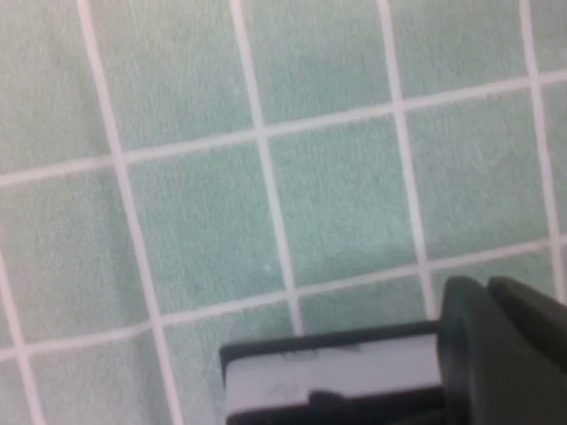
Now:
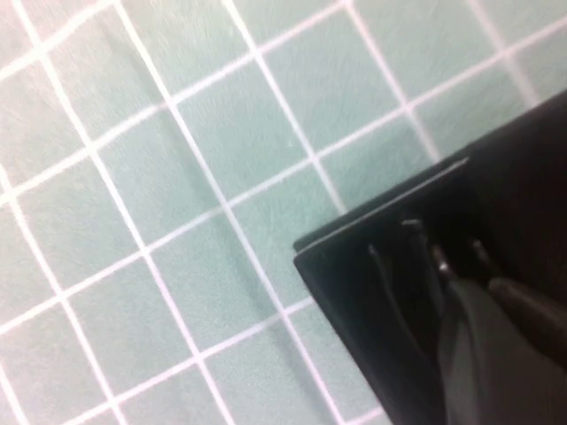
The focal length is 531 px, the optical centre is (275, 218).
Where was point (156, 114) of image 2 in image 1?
[93, 171]
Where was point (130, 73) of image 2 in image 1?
[71, 98]
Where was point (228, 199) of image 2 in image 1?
[162, 314]
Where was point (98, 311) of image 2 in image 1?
out of view
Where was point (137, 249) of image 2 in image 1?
[11, 350]
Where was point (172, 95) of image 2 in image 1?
[125, 150]
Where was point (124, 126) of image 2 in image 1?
[40, 171]
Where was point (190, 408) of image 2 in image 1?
out of view
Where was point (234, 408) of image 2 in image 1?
out of view
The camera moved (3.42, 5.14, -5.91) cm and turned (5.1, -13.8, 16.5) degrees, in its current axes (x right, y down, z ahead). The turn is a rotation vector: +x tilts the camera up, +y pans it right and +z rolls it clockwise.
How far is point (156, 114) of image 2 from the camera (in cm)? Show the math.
Match in image 1: (93, 171)
Lens distortion: small
Corrected for the turn = (93, 171) rotated by (-5.1, 13.8, -16.5) degrees = (227, 252)
Parallax in y = 252 - 114 = 138 px
Pixels from centre = 252 - 218 = 34 px
Depth = (focal length * move down - pixels from centre * move ahead) / parallax = (531 * 5.14 - 34 * (-5.91)) / 138 = (2729.34 - (-200.94)) / 138 = 2930.28 / 138 = 21.2 cm
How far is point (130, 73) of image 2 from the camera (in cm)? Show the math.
Match in image 1: (71, 98)
Lens distortion: small
Corrected for the turn = (71, 98) rotated by (-5.1, 13.8, -16.5) degrees = (191, 193)
Parallax in y = 193 - 73 = 120 px
Pixels from centre = 193 - 218 = -25 px
Depth = (focal length * move down - pixels from centre * move ahead) / parallax = (531 * 5.14 - (-25) * (-5.91)) / 120 = (2729.34 - 147.75) / 120 = 2581.59 / 120 = 21.5 cm
